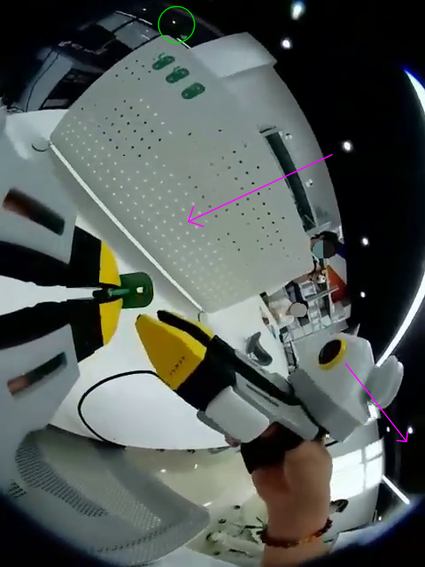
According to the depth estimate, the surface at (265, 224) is 0.395 m from the camera.
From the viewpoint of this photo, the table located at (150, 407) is 0.278 m away.
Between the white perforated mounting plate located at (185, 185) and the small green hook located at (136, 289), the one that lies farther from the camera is the white perforated mounting plate.
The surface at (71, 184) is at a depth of 0.286 m.
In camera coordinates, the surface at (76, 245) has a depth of 0.060 m.
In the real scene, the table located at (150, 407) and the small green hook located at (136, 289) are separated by 0.270 m, point to point.
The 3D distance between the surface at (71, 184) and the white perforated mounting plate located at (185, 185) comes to 0.266 m.
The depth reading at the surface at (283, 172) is 2.255 m.
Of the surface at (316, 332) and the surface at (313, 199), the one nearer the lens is the surface at (313, 199).
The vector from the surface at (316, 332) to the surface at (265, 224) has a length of 4.994 m.
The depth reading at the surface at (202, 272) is 0.498 m.
